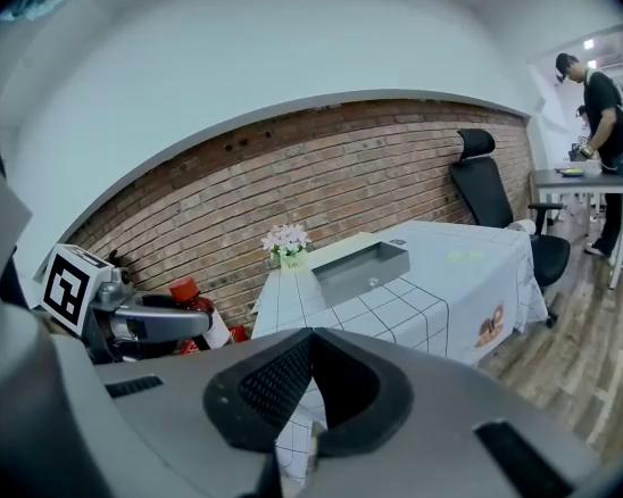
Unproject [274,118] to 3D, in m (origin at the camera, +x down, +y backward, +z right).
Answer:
(-0.626, -0.698, -0.177)

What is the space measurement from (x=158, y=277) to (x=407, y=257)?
3.793 feet

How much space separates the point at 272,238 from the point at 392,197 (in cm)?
66.6

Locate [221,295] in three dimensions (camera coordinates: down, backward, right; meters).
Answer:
(0.242, -0.824, -0.472)

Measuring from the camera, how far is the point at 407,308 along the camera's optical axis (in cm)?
29.4

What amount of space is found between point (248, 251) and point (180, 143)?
0.581 metres

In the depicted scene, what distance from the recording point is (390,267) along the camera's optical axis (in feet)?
1.310

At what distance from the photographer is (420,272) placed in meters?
0.393

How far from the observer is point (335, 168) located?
785 millimetres

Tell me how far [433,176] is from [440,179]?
0.061m

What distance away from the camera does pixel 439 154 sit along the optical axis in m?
0.842

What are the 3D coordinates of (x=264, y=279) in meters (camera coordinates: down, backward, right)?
(0.151, -0.838, -0.236)

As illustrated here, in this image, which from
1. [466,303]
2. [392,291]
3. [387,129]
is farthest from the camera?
[387,129]

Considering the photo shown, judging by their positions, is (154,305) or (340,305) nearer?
(154,305)

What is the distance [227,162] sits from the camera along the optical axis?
0.711 metres

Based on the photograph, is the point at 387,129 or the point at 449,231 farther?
the point at 387,129

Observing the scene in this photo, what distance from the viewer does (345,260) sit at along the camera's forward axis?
0.520 m

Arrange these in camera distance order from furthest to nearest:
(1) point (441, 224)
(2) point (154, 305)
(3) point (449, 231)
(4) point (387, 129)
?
(4) point (387, 129), (1) point (441, 224), (3) point (449, 231), (2) point (154, 305)

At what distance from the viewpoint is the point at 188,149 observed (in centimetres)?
66.6

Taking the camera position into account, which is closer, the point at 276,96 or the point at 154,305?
the point at 154,305

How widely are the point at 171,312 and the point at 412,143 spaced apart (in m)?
1.186

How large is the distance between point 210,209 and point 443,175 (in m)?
1.344

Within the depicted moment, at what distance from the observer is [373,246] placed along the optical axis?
1.716 feet
